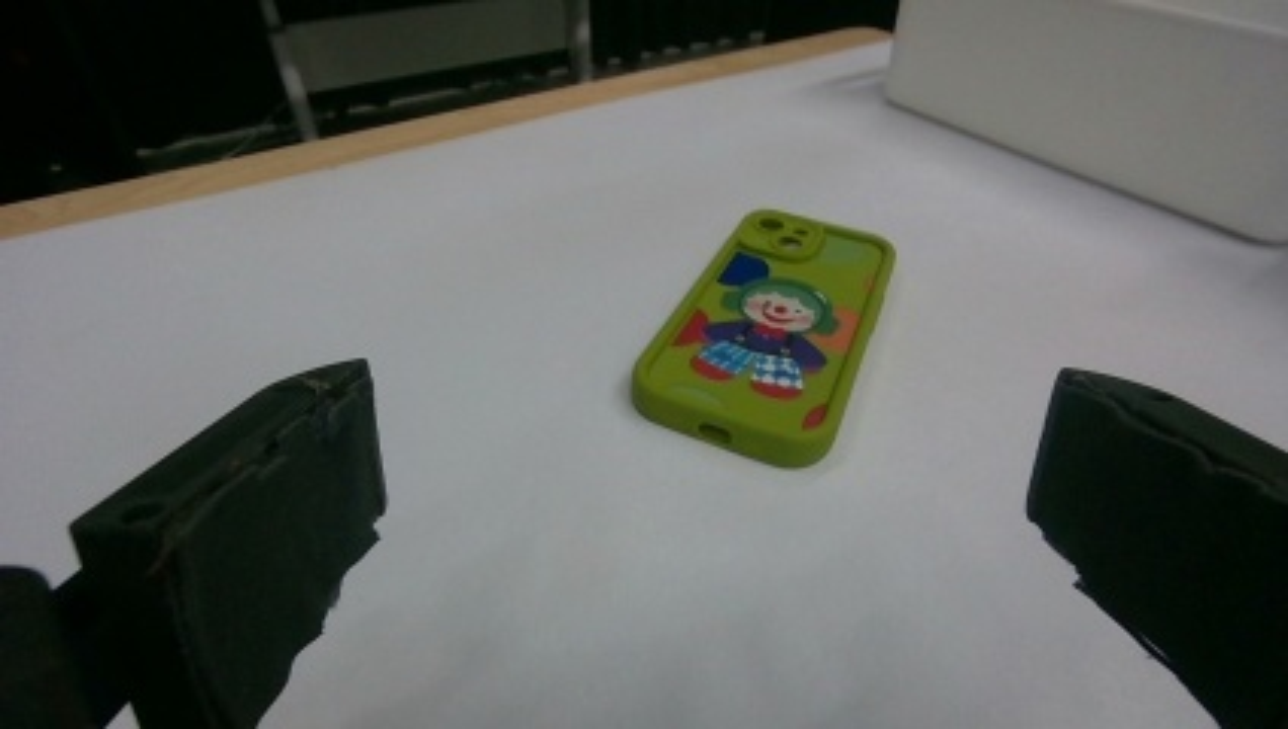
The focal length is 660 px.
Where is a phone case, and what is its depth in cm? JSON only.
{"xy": [754, 356], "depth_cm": 25.1}
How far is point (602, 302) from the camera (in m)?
0.293
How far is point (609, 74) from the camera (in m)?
2.447
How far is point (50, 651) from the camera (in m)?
0.048
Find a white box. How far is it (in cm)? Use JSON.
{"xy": [1128, 89], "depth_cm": 35.6}
